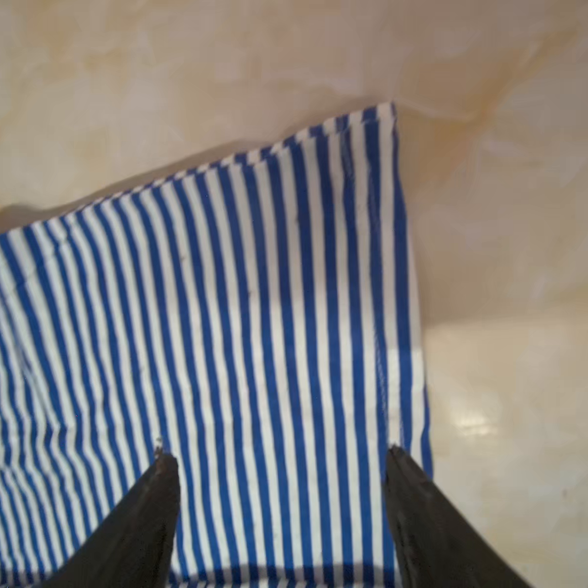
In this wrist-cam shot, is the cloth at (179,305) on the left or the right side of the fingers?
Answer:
left
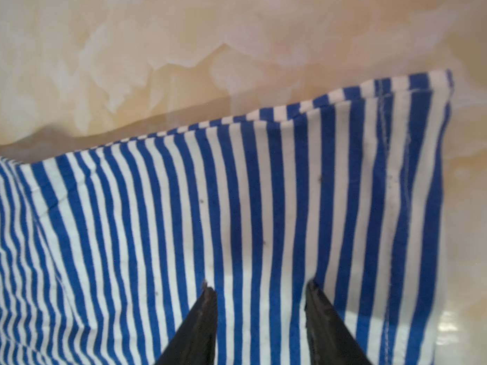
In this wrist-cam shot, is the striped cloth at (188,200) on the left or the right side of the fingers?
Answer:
left
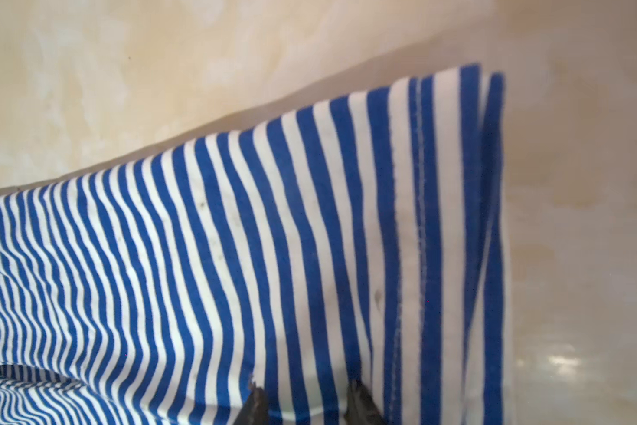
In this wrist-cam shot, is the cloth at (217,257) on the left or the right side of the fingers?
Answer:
left
